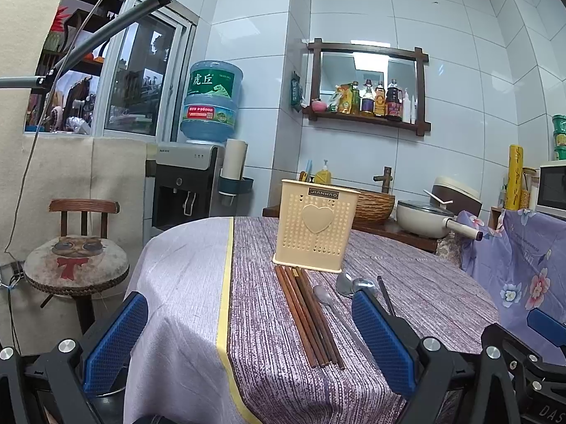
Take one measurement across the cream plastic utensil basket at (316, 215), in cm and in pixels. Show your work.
Actual size ≈ 12.8 cm
Opposite edges: (279, 221), (350, 231)
Size in the image = √((350 − 279)² + (231 − 221)²) = 72 px
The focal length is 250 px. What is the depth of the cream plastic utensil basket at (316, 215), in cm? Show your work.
Distance from the camera = focal length × actual size / size in the image = 250 × 12.8 / 72 = 44.4 cm
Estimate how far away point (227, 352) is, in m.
0.214
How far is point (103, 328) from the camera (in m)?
0.075
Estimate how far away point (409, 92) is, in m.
1.130
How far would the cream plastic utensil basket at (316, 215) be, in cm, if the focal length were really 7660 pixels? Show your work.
Distance from the camera = focal length × actual size / size in the image = 7660 × 12.8 / 72 = 1361.8 cm
